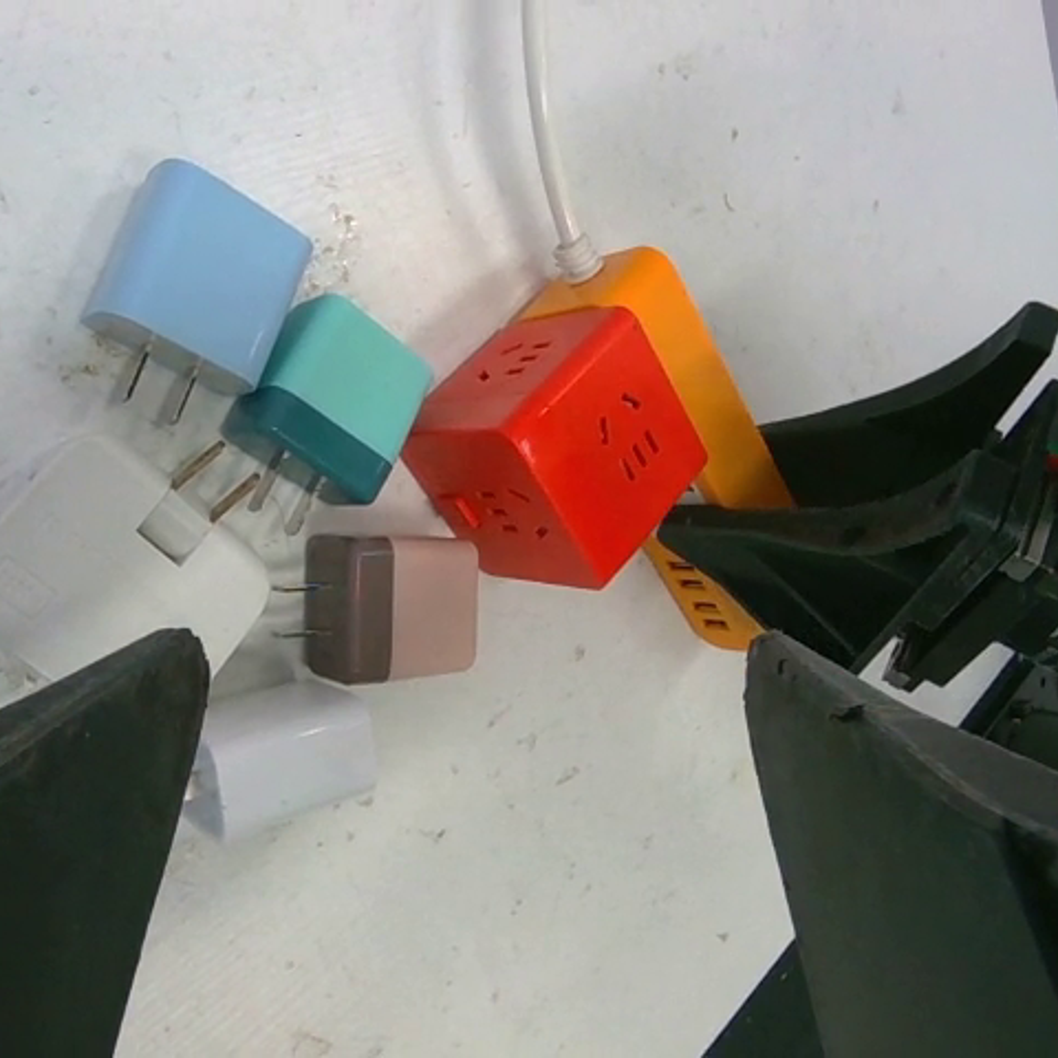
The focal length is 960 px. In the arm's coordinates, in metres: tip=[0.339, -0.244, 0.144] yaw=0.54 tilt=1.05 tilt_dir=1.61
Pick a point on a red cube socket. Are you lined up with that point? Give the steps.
Red cube socket: at (560, 444)
Going straight down, the gripper lands at: (192, 598)
Error right in the picture ≈ 0.082 m
Error up in the picture ≈ 0.040 m
Picture right, in the arm's axes = (cos(yaw), sin(yaw)) = (cos(0.54), sin(0.54)) = (0.858, 0.514)
Picture up, in the arm's axes = (-sin(yaw), cos(yaw)) = (-0.514, 0.858)
Move = error right * picture right + error up * picture up = 0.082 * (0.858, 0.514) + 0.040 * (-0.514, 0.858) = (0.050, 0.076) m
Target = tip + move = (0.339, -0.244) + (0.050, 0.076) = (0.389, -0.168) m
Length of the move = sqrt(0.050^2 + 0.076^2) = 0.091 m
Lined up (within 0.02 m)? 0.091 >= 0.02, so no
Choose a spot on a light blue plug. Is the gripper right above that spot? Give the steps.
Light blue plug: at (199, 272)
Going straight down, the gripper lands at: (192, 598)
Error right in the picture ≈ -0.003 m
Error up in the picture ≈ 0.079 m
Picture right, in the arm's axes = (cos(yaw), sin(yaw)) = (cos(0.54), sin(0.54)) = (0.858, 0.514)
Picture up, in the arm's axes = (-sin(yaw), cos(yaw)) = (-0.514, 0.858)
Move = error right * picture right + error up * picture up = -0.003 * (0.858, 0.514) + 0.079 * (-0.514, 0.858) = (-0.043, 0.066) m
Target = tip + move = (0.339, -0.244) + (-0.043, 0.066) = (0.296, -0.178) m
Length of the move = sqrt((-0.043)^2 + 0.066^2) = 0.079 m
Lined up (within 0.02 m)? 0.079 >= 0.02, so no
